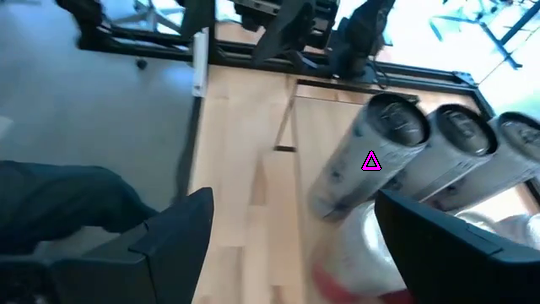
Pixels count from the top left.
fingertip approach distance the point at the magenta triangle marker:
4.1 inches
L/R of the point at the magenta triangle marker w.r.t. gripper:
right
